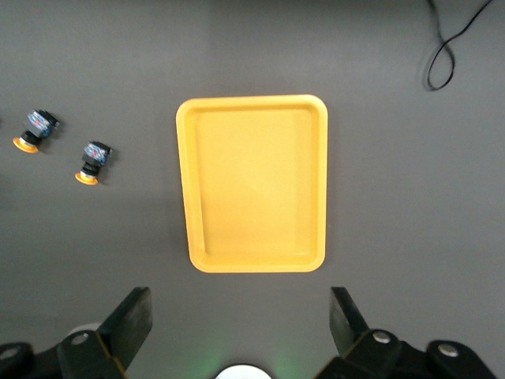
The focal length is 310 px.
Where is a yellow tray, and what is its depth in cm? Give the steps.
Location: (253, 151)
Endpoints: (252, 97), (252, 272)
Size in pixels = 272 − 97 = 175 px
Actual size ≈ 33.1 cm
Depth = focal length × actual size ÷ size in pixels = 310 × 33.1 ÷ 175 = 58.6 cm
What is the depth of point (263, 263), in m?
0.608
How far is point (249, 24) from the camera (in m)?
0.520
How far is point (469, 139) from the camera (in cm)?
54.6
